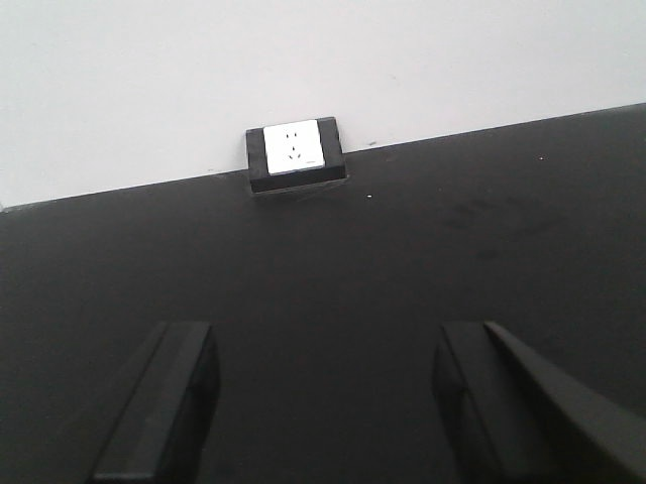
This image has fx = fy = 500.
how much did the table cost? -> i can't tell the price of the table from a photo.
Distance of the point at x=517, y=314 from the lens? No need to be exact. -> ~490 mm
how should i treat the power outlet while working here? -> keep the gripper and liquids away from it
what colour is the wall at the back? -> white or very light grey
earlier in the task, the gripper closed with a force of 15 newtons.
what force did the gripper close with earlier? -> it closed with a force of 15 newtons.
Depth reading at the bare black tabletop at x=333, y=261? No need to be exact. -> ~596 mm
